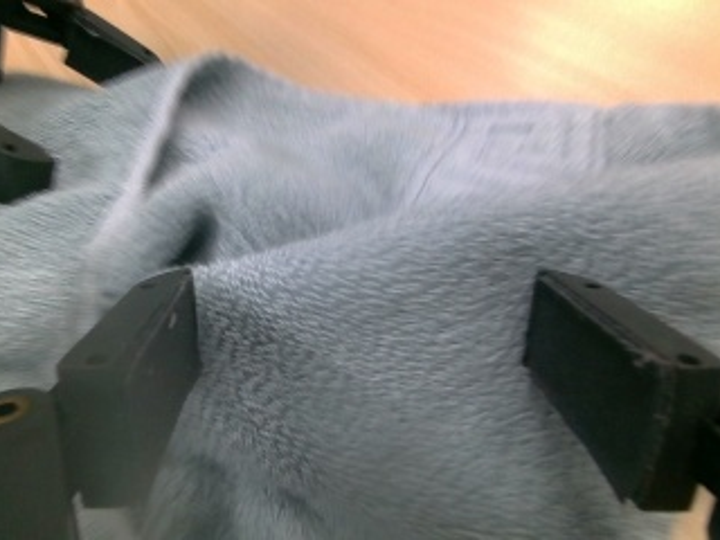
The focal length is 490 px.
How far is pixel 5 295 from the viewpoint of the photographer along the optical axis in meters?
0.108

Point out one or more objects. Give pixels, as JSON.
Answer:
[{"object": "towel", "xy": [372, 226]}]

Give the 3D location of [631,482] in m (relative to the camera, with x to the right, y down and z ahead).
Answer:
(0.039, 0.031, 0.075)

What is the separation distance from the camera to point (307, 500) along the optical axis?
0.315ft

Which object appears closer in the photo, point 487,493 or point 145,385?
point 145,385

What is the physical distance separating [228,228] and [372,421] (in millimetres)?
59

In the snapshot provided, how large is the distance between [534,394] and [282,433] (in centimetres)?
5.2

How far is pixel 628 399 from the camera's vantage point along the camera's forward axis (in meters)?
0.076

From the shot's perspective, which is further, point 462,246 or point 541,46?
point 541,46

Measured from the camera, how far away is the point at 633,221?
10.1 centimetres

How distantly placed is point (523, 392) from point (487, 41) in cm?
17.1

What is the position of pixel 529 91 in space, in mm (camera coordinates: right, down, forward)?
(67, -71, 199)

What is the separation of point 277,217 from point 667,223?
85 millimetres

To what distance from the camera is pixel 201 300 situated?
0.099m

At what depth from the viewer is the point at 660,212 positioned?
0.332ft

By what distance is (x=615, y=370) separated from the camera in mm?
78

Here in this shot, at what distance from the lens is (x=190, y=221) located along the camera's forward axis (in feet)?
0.385

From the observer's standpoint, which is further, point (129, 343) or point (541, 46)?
point (541, 46)
